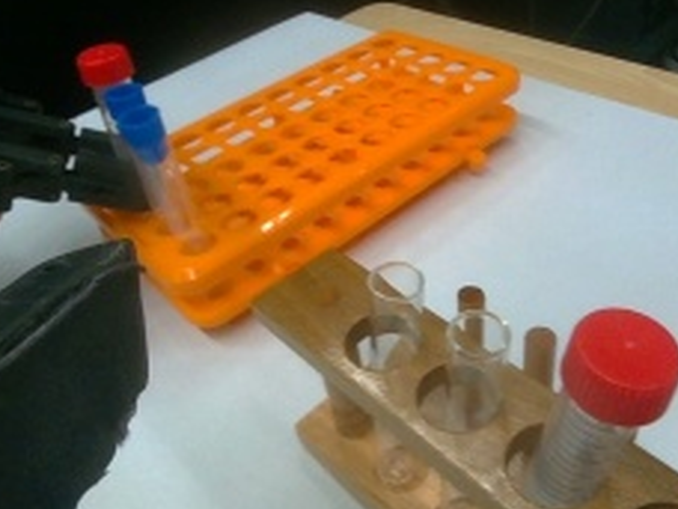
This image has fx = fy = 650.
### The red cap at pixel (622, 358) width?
0.8 inches

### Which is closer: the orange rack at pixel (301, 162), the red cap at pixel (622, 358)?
The red cap

